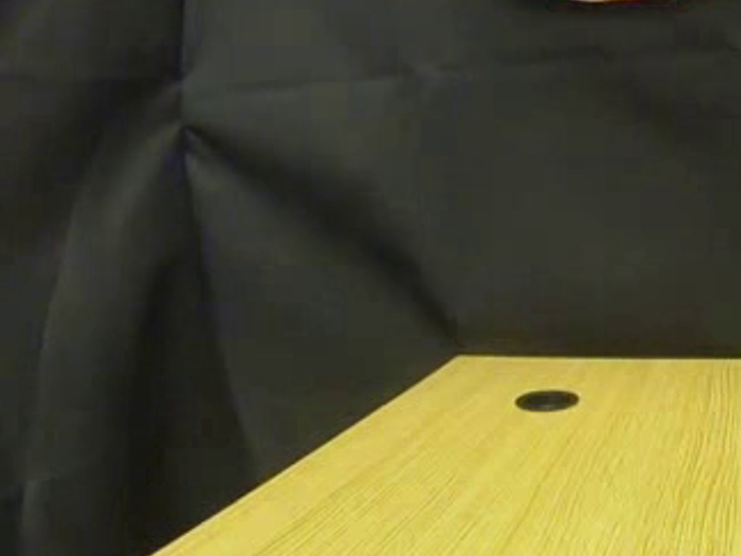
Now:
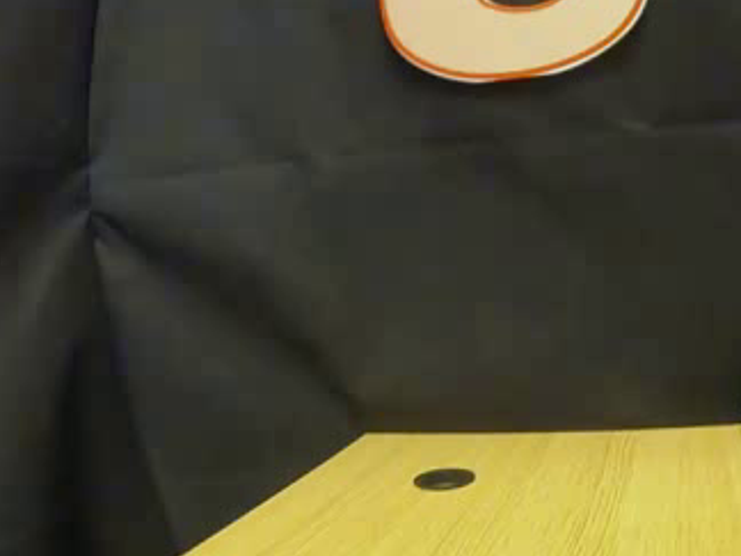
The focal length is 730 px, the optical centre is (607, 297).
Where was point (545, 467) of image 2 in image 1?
[650, 392]
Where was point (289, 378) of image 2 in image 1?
[386, 297]
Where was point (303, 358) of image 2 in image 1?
[401, 276]
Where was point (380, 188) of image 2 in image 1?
[491, 106]
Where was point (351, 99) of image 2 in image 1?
[459, 16]
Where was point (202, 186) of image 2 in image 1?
[302, 102]
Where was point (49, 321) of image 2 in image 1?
[135, 238]
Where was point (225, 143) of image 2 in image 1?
[327, 58]
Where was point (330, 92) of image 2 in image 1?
[440, 9]
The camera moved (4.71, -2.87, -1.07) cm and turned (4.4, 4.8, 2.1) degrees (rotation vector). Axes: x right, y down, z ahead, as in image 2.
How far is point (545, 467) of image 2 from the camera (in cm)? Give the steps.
In image 1: (650, 392)
Lens distortion: too large to triangulate
Depth ≈ 64.7 cm
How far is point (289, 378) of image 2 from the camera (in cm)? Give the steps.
In image 1: (386, 297)
Lens distortion: too large to triangulate
Depth ≈ 71.0 cm
